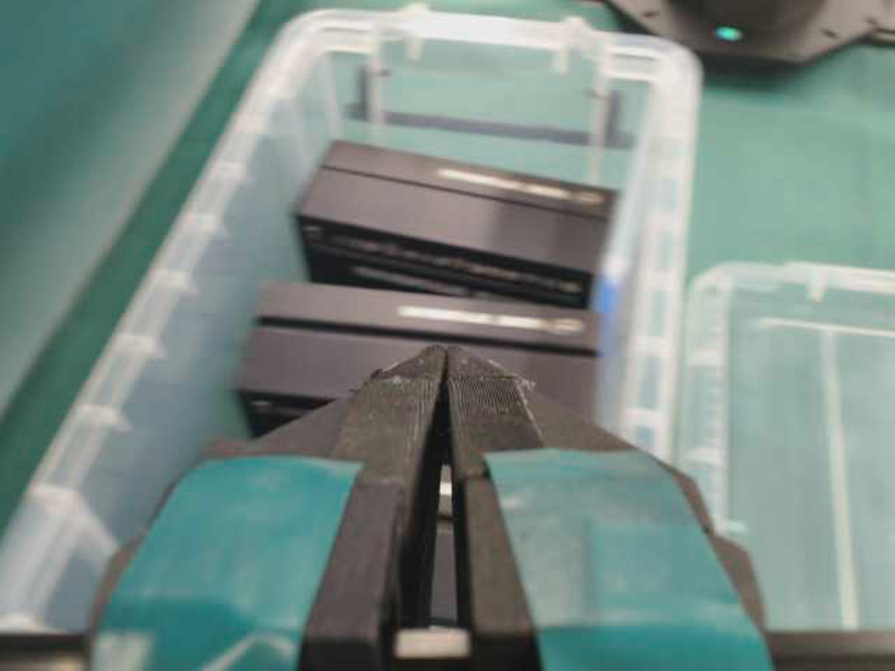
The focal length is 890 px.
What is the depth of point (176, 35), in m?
0.59
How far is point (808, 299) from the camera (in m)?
0.50
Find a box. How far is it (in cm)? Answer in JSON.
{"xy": [393, 220], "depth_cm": 38.6}
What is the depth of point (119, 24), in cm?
52.8
